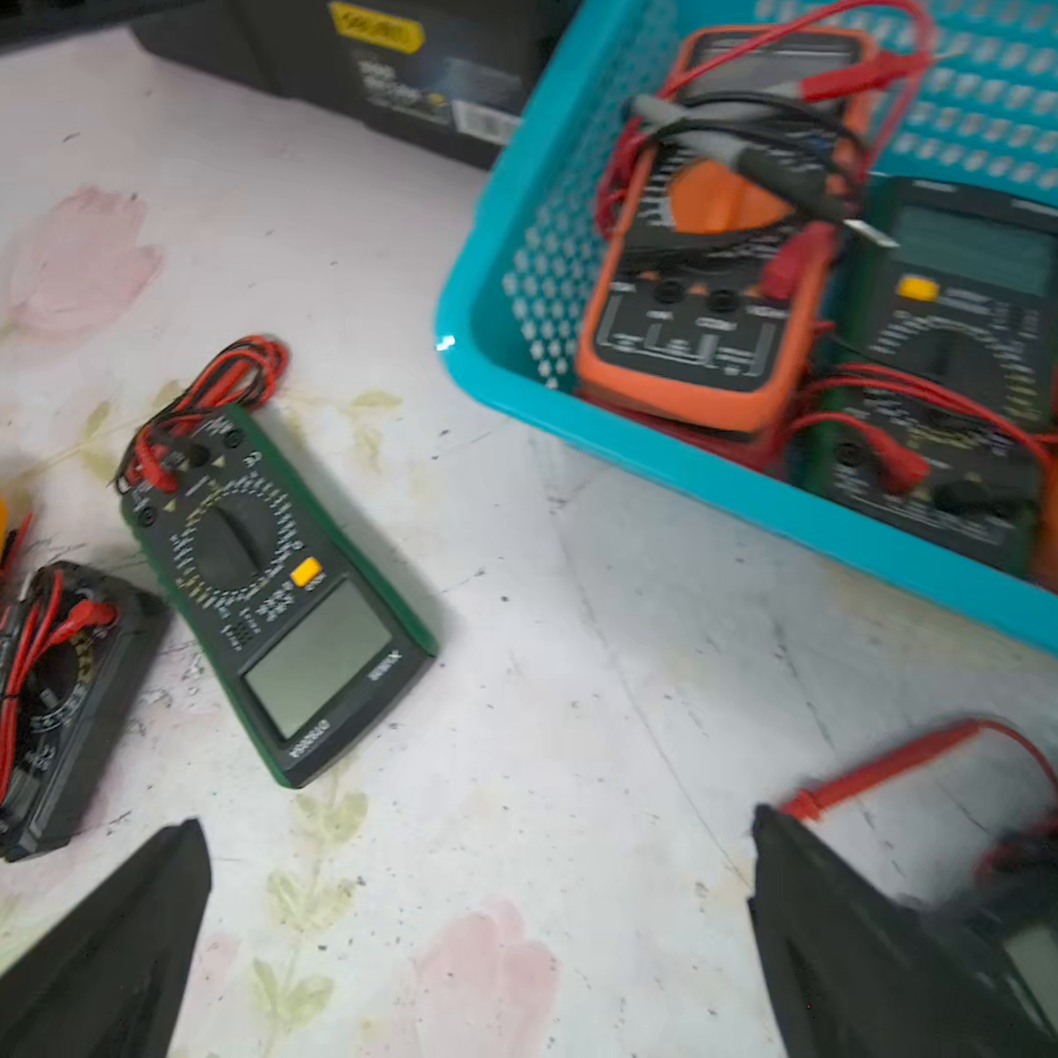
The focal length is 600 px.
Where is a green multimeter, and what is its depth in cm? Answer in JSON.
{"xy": [281, 590], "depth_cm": 27.9}
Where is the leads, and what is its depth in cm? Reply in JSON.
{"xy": [212, 375], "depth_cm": 33.8}
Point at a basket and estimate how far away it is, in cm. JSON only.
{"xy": [548, 408], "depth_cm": 19.5}
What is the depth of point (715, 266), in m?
0.218
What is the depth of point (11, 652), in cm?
26.3
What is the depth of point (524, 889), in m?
0.253
